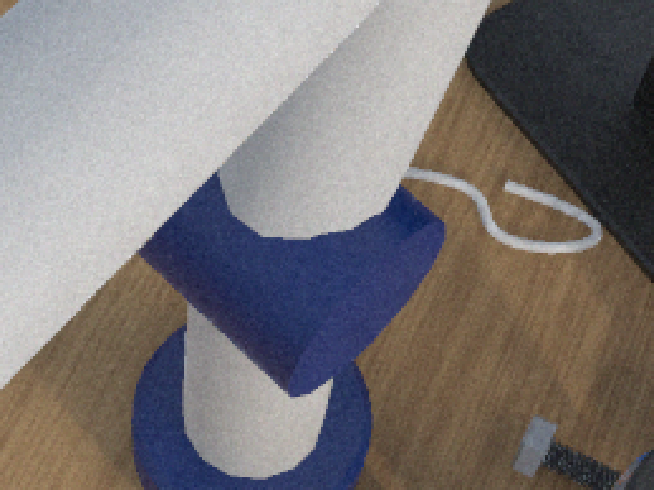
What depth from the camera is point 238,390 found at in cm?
65.6

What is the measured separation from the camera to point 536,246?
834mm

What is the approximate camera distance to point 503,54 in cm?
87.8

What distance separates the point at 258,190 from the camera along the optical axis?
55.4 cm

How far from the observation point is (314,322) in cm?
55.9

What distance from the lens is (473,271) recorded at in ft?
2.723
